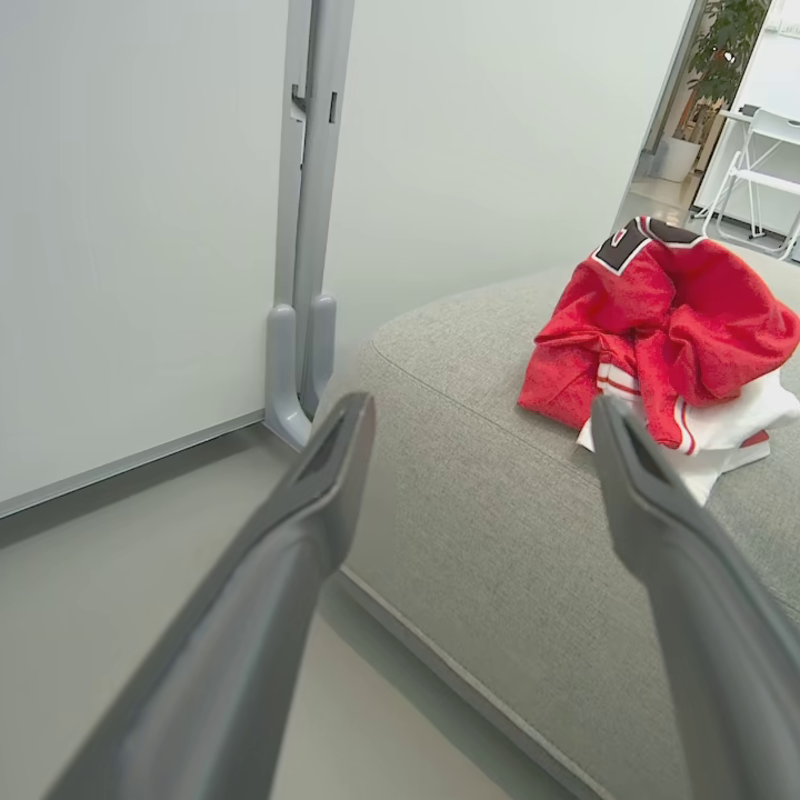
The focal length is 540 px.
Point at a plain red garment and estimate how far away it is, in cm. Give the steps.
Position in the image: (670, 318)
Endpoints: (563, 292), (738, 393)
Size in pixels = √((738 − 563)² + (393 − 292)²) = 202 px
Real size ≈ 14.3 cm
Distance = focal length × real size ÷ size in pixels = 540 × 14.3 ÷ 202 = 38.2 cm
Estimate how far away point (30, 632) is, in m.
0.505
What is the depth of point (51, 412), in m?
0.537
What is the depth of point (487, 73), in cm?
80.8
